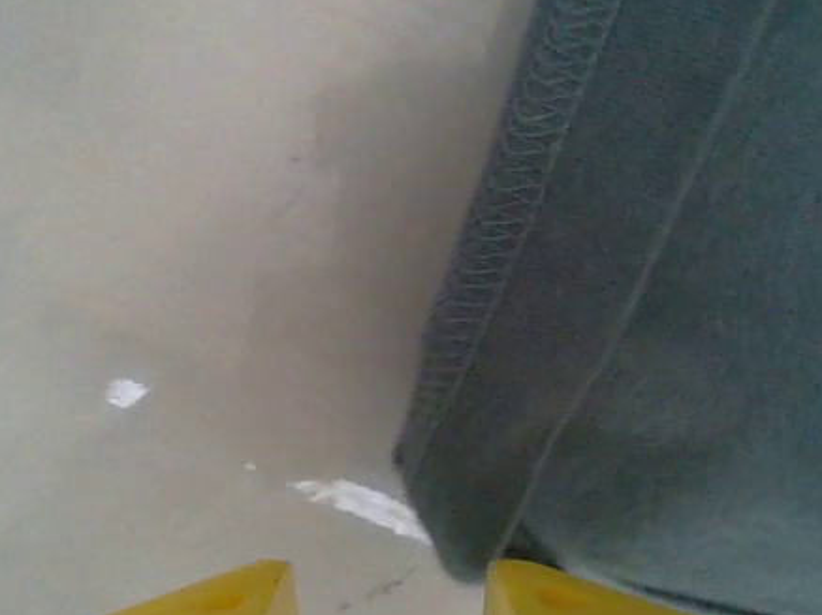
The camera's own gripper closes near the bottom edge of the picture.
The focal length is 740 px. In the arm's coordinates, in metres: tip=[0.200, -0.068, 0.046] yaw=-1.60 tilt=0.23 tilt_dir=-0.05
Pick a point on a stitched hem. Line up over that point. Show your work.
Stitched hem: at (527, 155)
Where the gripper would land: (387, 490)
Offset right in the image: about 0.019 m
Offset up in the image: about 0.054 m
Image right, in the arm's axes = (cos(yaw), sin(yaw)) = (cos(-1.60), sin(-1.60)) = (-0.029, -1.000)
Image up, in the arm's axes = (-sin(yaw), cos(yaw)) = (1.000, -0.029)
Move = offset right * image right + offset up * image up = 0.019 * (-0.029, -1.000) + 0.054 * (1.000, -0.029) = (0.053, -0.021) m
New position = tip + move = (0.200, -0.068) + (0.053, -0.021) = (0.253, -0.089) m
Length of the move = sqrt(0.053^2 + (-0.021)^2) = 0.057 m
Lined up before the move (within 0.02 m)? 0.057 >= 0.02, so no
